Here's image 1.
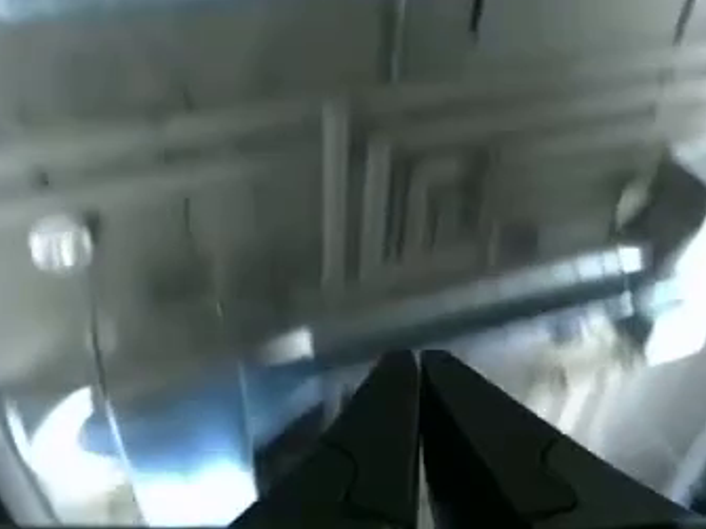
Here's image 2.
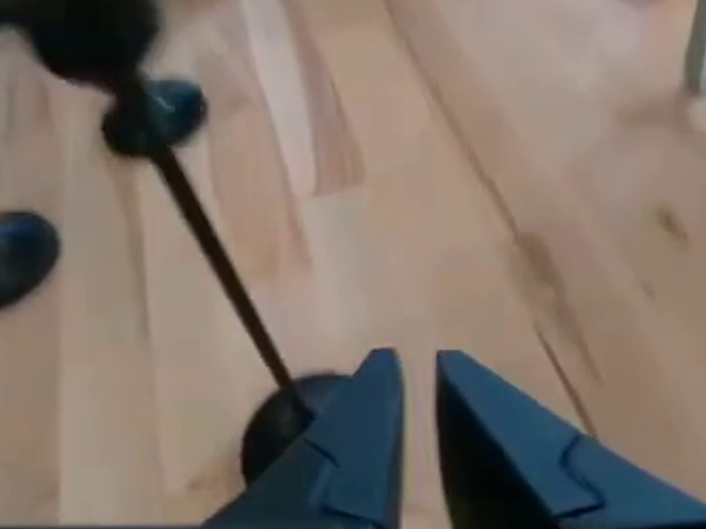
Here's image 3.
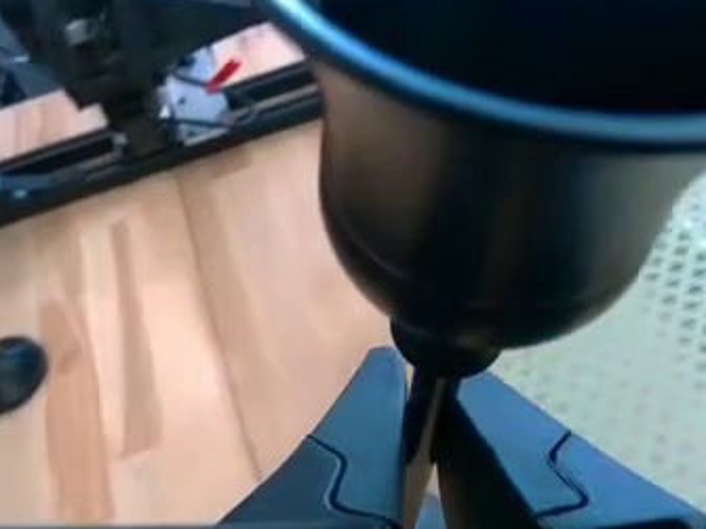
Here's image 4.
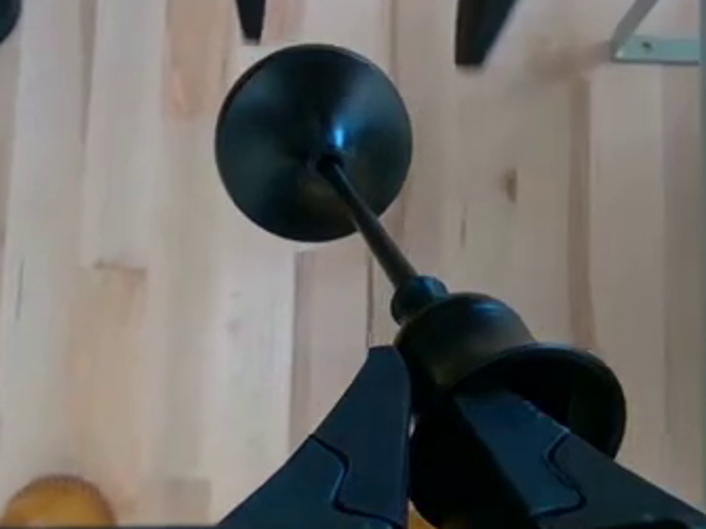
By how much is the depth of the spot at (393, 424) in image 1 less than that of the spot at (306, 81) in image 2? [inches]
14.4 inches.

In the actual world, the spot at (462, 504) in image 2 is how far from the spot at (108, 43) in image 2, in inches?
3.8 inches.

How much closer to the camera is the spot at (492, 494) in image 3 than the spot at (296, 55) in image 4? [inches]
5.7 inches.

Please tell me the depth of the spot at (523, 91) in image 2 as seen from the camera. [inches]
16.0 inches.

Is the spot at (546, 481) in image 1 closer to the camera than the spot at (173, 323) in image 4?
Yes.

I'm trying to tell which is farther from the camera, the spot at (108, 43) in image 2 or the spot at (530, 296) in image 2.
The spot at (530, 296) in image 2.

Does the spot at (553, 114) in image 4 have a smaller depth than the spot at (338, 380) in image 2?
No.

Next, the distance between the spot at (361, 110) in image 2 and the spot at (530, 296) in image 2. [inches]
6.5 inches.

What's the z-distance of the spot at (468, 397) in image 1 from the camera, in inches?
3.4 inches.

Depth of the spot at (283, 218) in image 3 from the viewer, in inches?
24.2 inches.

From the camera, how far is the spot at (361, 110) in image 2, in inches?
16.5 inches.

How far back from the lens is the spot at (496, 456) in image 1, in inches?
2.8 inches.

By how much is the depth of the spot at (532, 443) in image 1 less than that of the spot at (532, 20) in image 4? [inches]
13.8 inches.

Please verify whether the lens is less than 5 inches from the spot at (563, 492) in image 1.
Yes.

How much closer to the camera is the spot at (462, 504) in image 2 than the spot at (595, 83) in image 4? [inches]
13.0 inches.

